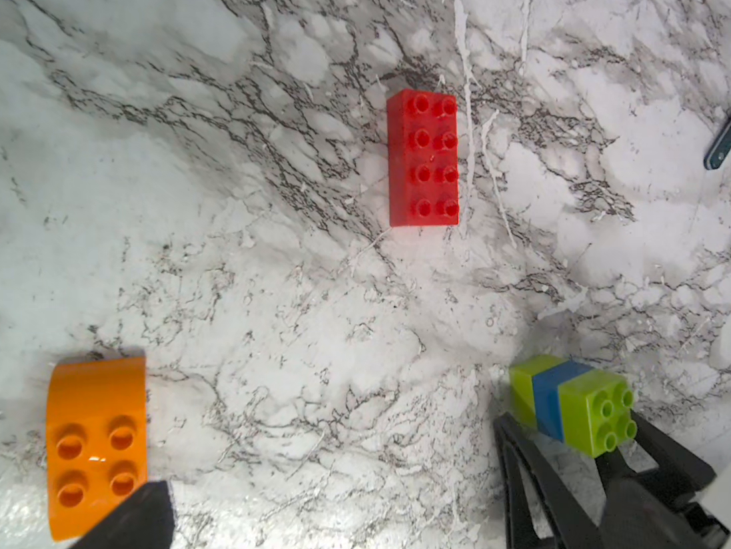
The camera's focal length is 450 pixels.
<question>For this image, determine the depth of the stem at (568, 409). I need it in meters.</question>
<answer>0.232 meters.</answer>
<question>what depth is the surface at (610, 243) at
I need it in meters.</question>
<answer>0.301 meters.</answer>
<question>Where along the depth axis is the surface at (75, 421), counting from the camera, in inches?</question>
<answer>6.5 inches.</answer>
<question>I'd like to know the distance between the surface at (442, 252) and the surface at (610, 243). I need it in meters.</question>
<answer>0.137 meters.</answer>
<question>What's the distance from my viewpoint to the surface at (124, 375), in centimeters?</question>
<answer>17.8 centimeters.</answer>
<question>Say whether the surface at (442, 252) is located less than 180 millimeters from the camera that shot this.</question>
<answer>No.</answer>
